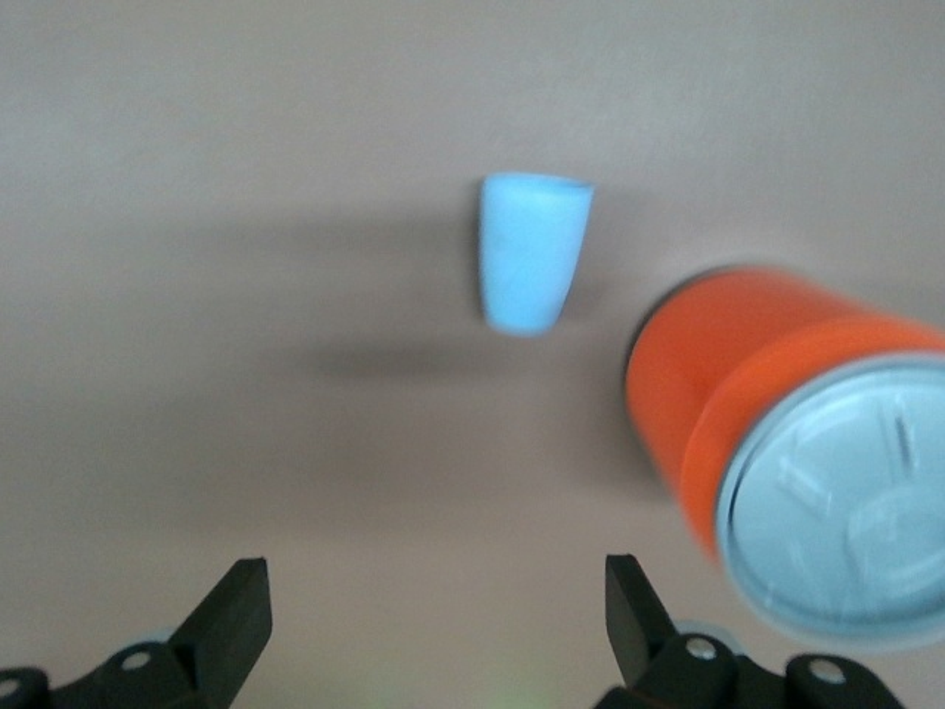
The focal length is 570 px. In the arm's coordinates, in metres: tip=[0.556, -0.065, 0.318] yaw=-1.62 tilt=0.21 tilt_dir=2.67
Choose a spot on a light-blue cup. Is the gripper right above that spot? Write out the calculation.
Light-blue cup: pixel (533, 214)
Going straight down, the gripper lands at: (489, 321)
Offset right in the image: about 0.031 m
Offset up in the image: about 0.083 m
Image right, in the arm's axes = (cos(yaw), sin(yaw)) = (cos(-1.62), sin(-1.62)) = (-0.049, -0.999)
Image up, in the arm's axes = (-sin(yaw), cos(yaw)) = (0.999, -0.049)
Move = offset right * image right + offset up * image up = 0.031 * (-0.049, -0.999) + 0.083 * (0.999, -0.049) = (0.081, -0.035) m
New position = tip + move = (0.556, -0.065) + (0.081, -0.035) = (0.637, -0.100) m
Distance to move = sqrt(0.081^2 + (-0.035)^2) = 0.088 m
Lined up (within 0.02 m)? 0.088 >= 0.02, so no
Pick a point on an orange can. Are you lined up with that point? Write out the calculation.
Orange can: pixel (786, 402)
Going straight down, the gripper lands at: (489, 321)
Offset right in the image: about 0.150 m
Offset up in the image: about 0.002 m
Image right, in the arm's axes = (cos(yaw), sin(yaw)) = (cos(-1.62), sin(-1.62)) = (-0.049, -0.999)
Image up, in the arm's axes = (-sin(yaw), cos(yaw)) = (0.999, -0.049)
Move = offset right * image right + offset up * image up = 0.150 * (-0.049, -0.999) + 0.002 * (0.999, -0.049) = (-0.005, -0.150) m
New position = tip + move = (0.556, -0.065) + (-0.005, -0.150) = (0.551, -0.215) m
Distance to move = sqrt((-0.005)^2 + (-0.150)^2) = 0.150 m
Lined up (within 0.02 m)? 0.150 >= 0.02, so no
